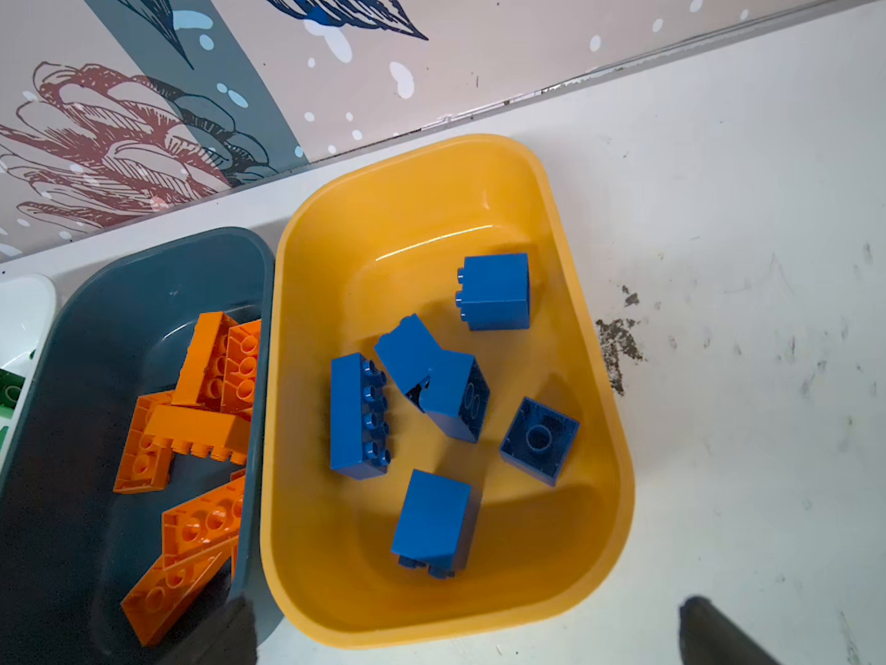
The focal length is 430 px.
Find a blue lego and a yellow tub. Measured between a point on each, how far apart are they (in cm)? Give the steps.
Blue lego: pixel (535, 448), depth ~ 21.8 cm
Yellow tub: pixel (378, 242), depth ~ 30.4 cm
Gap across the image ~ 15.7 cm
Depth gap = 30.4 - 21.8 = 8.6 cm
Straight-line distance = sqrt(gap across the image**2 + depth gap**2) = sqrt(15.7**2 + 8.6**2) = 17.9 cm
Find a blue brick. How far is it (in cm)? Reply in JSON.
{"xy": [434, 532], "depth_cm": 20.5}
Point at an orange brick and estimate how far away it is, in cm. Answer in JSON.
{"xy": [142, 474], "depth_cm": 28.2}
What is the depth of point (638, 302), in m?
0.263
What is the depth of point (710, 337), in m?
0.244
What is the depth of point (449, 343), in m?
0.278
